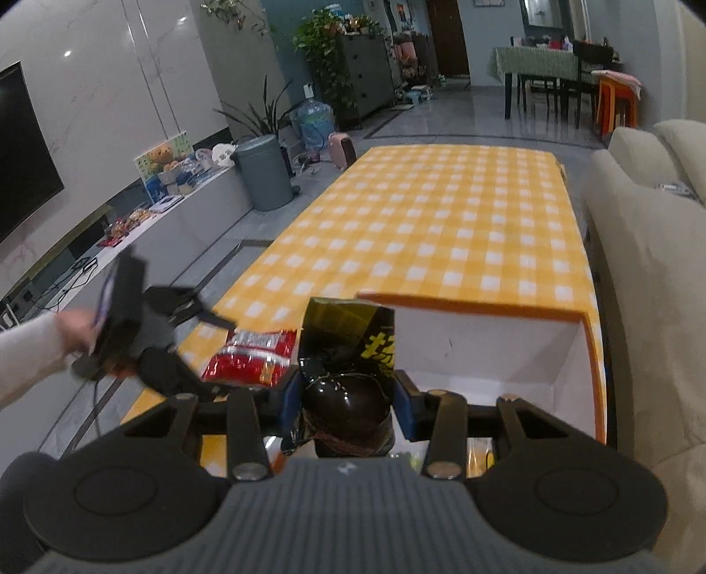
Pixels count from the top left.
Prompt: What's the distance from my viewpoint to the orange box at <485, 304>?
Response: Somewhere near 26 centimeters.

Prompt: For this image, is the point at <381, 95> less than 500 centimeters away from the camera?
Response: Yes.

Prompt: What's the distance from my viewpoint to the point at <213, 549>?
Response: The depth is 3 centimeters.

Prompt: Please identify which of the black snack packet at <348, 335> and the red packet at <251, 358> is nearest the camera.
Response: That's the black snack packet.

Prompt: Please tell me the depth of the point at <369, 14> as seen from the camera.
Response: Roughly 318 centimeters.

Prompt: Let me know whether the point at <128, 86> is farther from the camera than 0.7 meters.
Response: Yes.

